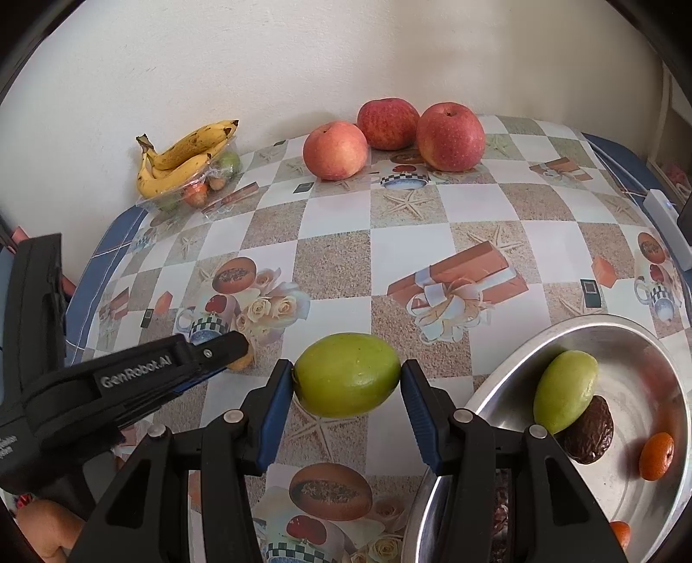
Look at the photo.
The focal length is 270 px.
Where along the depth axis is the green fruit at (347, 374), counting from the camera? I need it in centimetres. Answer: 10.5 cm
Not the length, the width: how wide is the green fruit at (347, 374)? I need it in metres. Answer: 0.047 m
